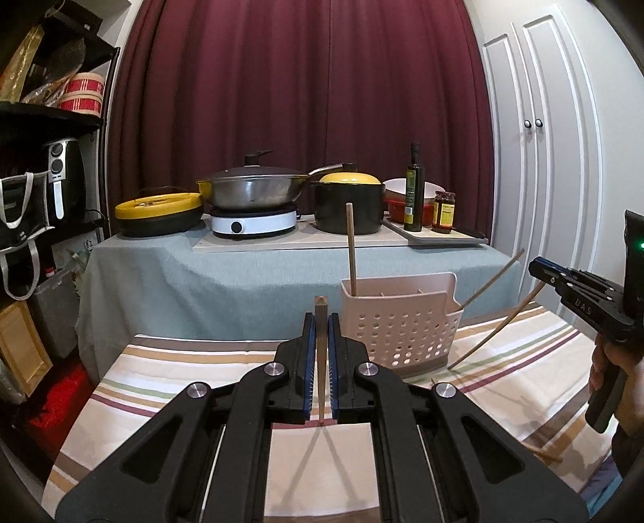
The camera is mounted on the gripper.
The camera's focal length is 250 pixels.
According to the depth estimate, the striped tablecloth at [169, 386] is 29.3 cm from the camera.
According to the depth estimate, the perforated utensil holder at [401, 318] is 30.2 cm from the camera.
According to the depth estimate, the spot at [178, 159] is 88.4 cm from the camera.
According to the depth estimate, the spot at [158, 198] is 67.6 cm from the camera.
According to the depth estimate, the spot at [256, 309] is 53.2 cm from the camera.
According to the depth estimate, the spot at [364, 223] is 69.6 cm from the camera.
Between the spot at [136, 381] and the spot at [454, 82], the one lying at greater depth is the spot at [454, 82].
